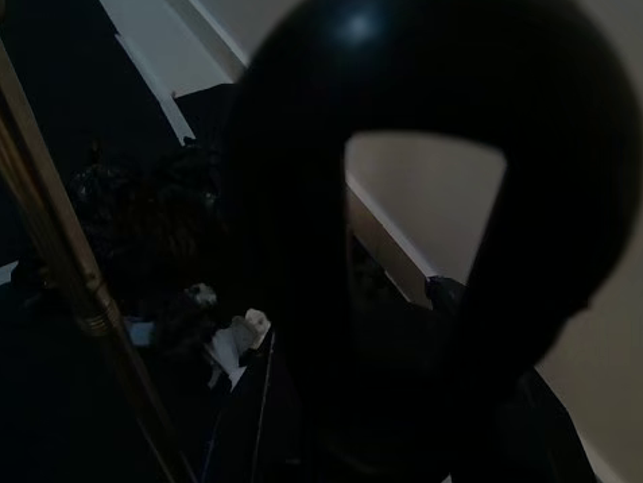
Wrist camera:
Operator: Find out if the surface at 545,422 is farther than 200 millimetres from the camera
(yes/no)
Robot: No
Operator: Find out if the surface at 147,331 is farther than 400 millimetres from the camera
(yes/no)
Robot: Yes
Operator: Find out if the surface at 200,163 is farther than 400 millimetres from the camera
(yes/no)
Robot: Yes
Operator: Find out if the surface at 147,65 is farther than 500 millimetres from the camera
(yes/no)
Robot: Yes
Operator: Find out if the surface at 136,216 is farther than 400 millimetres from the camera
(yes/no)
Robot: Yes
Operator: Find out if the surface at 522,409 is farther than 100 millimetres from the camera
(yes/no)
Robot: No
